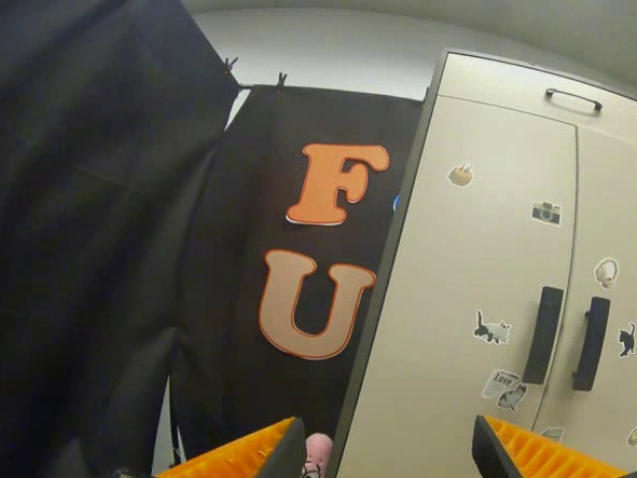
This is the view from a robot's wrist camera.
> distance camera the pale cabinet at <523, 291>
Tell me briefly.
Approximately 395 millimeters.
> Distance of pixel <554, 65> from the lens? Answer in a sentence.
Its depth is about 1287 millimeters.
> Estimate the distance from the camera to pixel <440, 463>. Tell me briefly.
About 353 millimeters.
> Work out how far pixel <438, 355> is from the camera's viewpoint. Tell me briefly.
405 millimeters from the camera.
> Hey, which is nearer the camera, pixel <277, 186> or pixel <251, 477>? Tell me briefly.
Should be pixel <251, 477>.
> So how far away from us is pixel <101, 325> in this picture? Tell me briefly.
685 millimeters, roughly.
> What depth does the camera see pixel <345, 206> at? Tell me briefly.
992 millimeters or so.
